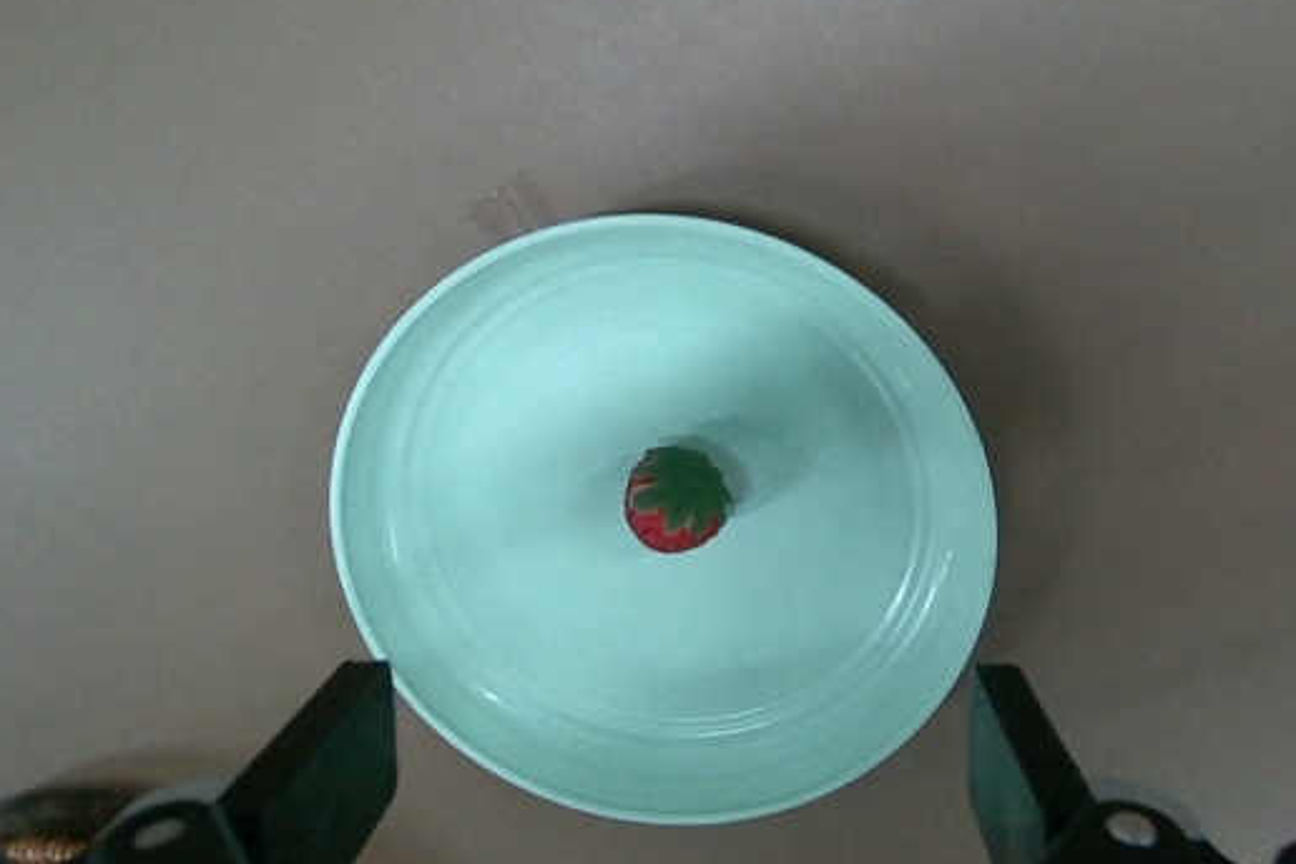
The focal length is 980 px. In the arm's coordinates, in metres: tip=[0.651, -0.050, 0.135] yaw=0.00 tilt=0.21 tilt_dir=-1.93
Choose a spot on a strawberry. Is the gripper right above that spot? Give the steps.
Strawberry: pixel (679, 496)
Going straight down, the gripper lands at: (744, 400)
Gap right in the image ≈ -0.017 m
Gap up in the image ≈ -0.021 m
Image right, in the arm's axes = (cos(yaw), sin(yaw)) = (cos(0.00), sin(0.00)) = (1.000, 0.000)
Image up, in the arm's axes = (-sin(yaw), cos(yaw)) = (0.000, 1.000)
Move = gap right · image right + gap up · image up = -0.017 · (1.000, 0.000) + (-0.021) · (0.000, 1.000) = (-0.017, -0.021) m
Target = tip + move = (0.651, -0.050) + (-0.017, -0.021) = (0.634, -0.071) m
Distance to move = √((-0.017)² + (-0.021)²) = 0.027 m
Lined up (within 0.02 m)? 0.027 ≥ 0.02, so no
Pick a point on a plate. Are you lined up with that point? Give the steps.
Plate: pixel (724, 681)
Going straight down, the gripper lands at: (744, 400)
Gap right in the image ≈ -0.008 m
Gap up in the image ≈ -0.096 m
Image right, in the arm's axes = (cos(yaw), sin(yaw)) = (cos(0.00), sin(0.00)) = (1.000, 0.000)
Image up, in the arm's axes = (-sin(yaw), cos(yaw)) = (0.000, 1.000)
Move = gap right · image right + gap up · image up = -0.008 · (1.000, 0.000) + (-0.096) · (0.000, 1.000) = (-0.008, -0.096) m
Target = tip + move = (0.651, -0.050) + (-0.008, -0.096) = (0.643, -0.146) m
Distance to move = √((-0.008)² + (-0.096)²) = 0.096 m
Lined up (within 0.02 m)? 0.096 ≥ 0.02, so no
